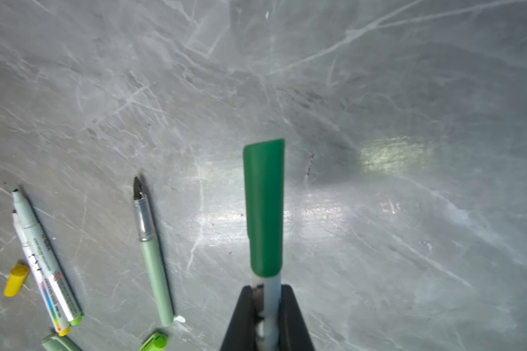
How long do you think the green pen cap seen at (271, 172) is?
approx. 40 millimetres

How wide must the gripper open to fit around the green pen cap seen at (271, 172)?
approx. 11 millimetres

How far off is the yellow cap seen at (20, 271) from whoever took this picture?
approx. 214 millimetres

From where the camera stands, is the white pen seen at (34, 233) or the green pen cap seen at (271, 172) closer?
the green pen cap

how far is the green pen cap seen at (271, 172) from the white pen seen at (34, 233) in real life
approx. 240 millimetres

